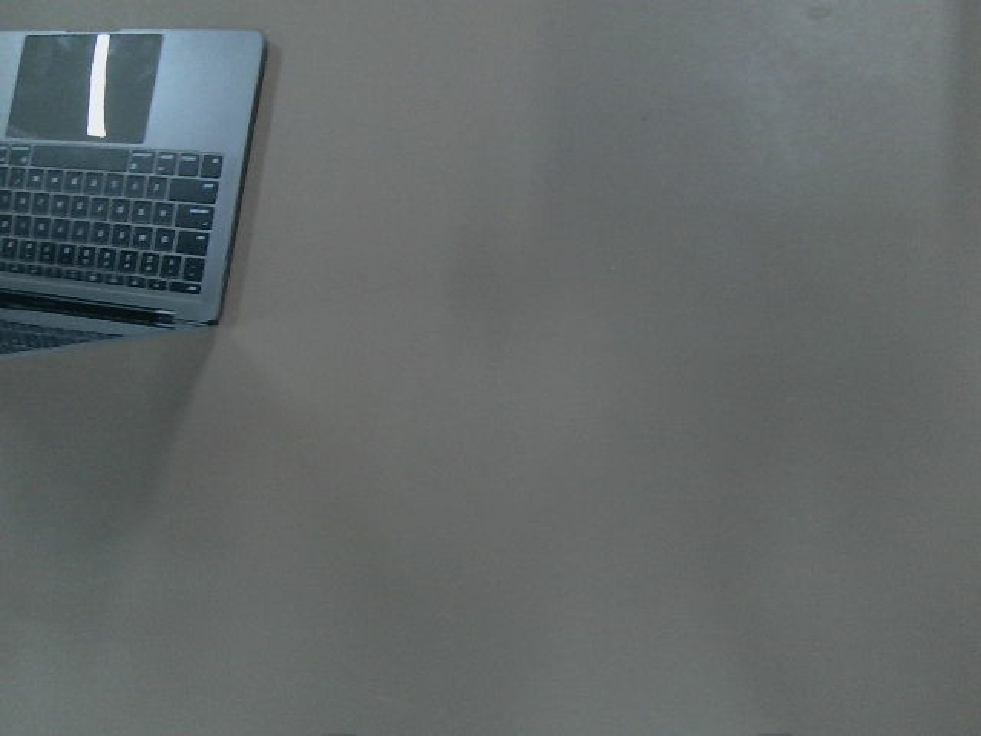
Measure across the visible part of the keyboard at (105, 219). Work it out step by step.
Physical size ≈ 10.4 cm
Edges: (101, 285), (111, 147)
Size in the image = √((111 − 101)² + (285 − 147)²) = 138 px
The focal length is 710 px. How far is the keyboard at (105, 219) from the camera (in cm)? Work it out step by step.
Distance = focal length × physical size / size in the image = 710 × 10.4 / 138 = 53.5 cm
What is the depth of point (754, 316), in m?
0.401
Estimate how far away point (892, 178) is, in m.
0.387
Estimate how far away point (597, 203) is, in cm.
43.2
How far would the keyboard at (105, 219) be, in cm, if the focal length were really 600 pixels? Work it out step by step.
Distance = focal length × physical size / size in the image = 600 × 10.4 / 138 = 45.2 cm
